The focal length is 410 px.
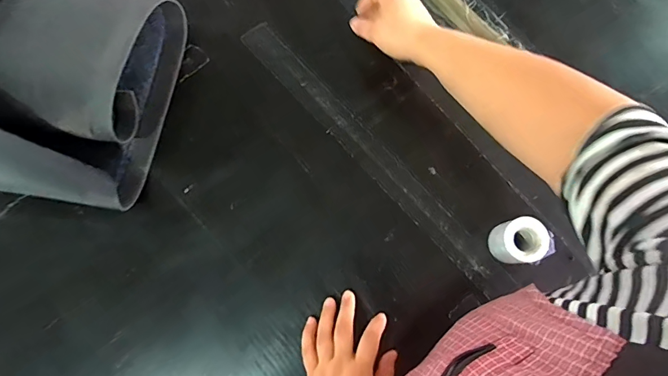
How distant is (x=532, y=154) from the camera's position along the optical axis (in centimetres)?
41.8

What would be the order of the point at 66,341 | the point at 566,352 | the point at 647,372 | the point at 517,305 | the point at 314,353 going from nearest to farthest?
the point at 647,372 → the point at 566,352 → the point at 517,305 → the point at 314,353 → the point at 66,341

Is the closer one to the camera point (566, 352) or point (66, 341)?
point (566, 352)

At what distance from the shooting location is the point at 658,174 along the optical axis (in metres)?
0.28

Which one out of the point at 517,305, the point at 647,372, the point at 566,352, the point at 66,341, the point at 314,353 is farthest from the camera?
the point at 66,341

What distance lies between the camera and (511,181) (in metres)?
0.55

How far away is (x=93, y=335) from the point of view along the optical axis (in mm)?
555

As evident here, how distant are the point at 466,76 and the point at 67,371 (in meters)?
0.61

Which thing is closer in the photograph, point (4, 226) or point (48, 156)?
point (48, 156)

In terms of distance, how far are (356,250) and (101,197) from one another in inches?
12.77

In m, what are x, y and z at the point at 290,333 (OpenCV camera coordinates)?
(-0.054, 0.188, 0.533)

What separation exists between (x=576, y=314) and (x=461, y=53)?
0.29 m

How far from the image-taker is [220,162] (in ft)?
1.91

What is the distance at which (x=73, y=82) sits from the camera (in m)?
0.52

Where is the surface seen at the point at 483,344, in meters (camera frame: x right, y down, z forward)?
(0.119, 0.124, 0.313)

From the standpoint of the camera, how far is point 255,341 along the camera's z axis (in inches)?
21.17

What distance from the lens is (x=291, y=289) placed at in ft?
1.78

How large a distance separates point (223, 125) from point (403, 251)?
306mm

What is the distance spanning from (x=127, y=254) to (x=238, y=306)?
0.16m

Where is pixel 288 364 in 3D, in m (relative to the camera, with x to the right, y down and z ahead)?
(-0.056, 0.225, 0.525)

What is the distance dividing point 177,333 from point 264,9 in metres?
0.47

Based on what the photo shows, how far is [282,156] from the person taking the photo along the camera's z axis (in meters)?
0.58

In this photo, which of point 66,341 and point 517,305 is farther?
point 66,341
